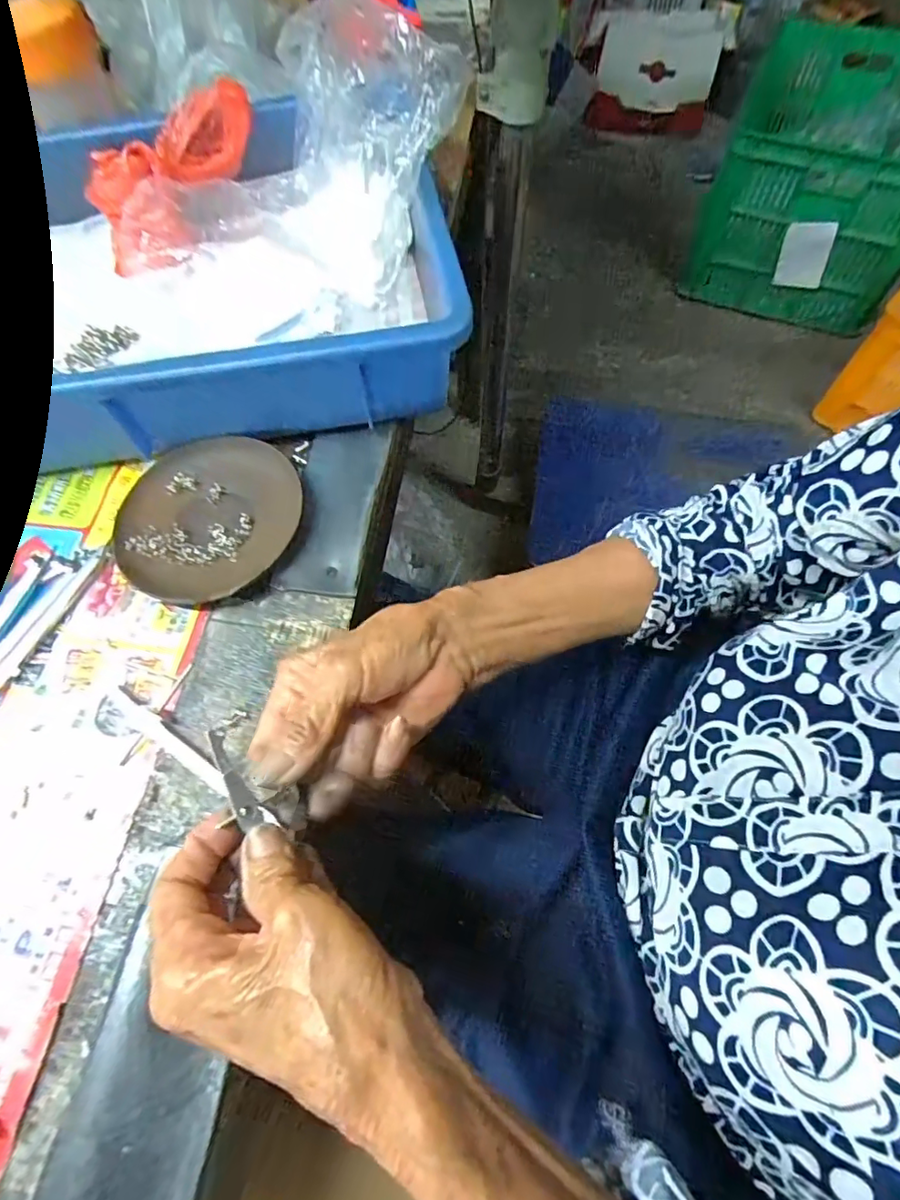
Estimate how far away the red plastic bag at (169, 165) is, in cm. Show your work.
Edge pixels: (89, 203), (251, 104)
Actual span ≈ 14.3 cm
Span in pixels = √((251 − 89)² + (203 − 104)²) = 190 px
Focal length ≈ 550 px
Depth = focal length × actual span / span in pixels = 550 × 14.3 / 190 = 41.4 cm
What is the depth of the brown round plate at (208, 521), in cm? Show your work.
Edge pixels: (115, 519), (301, 519)
Actual span ≈ 11.6 cm
Span in pixels = 301 − 115 = 186 px
Depth = focal length × actual span / span in pixels = 550 × 11.6 / 186 = 34.3 cm
